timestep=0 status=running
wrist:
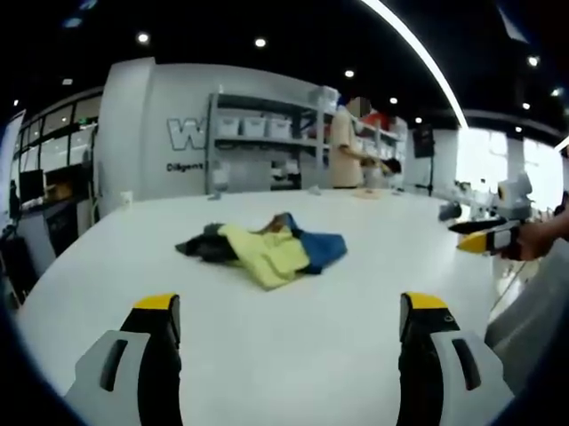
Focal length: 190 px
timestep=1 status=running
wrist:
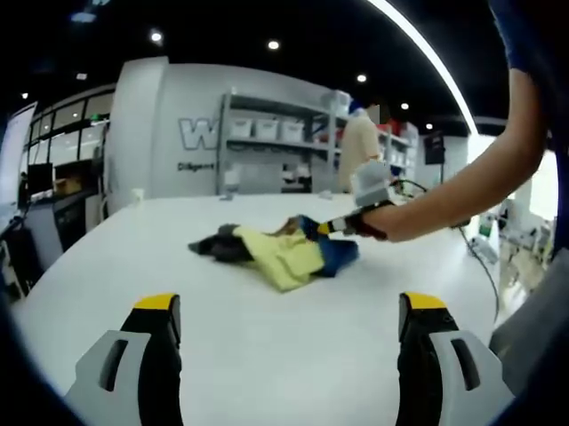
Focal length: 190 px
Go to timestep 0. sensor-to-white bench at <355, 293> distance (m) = 0.25
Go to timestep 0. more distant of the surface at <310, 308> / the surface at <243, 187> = surface at <243, 187>
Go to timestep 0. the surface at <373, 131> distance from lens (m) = 3.26
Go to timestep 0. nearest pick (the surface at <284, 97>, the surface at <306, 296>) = surface at <306, 296>
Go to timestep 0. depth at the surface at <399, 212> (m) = 0.78
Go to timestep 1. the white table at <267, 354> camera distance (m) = 0.15
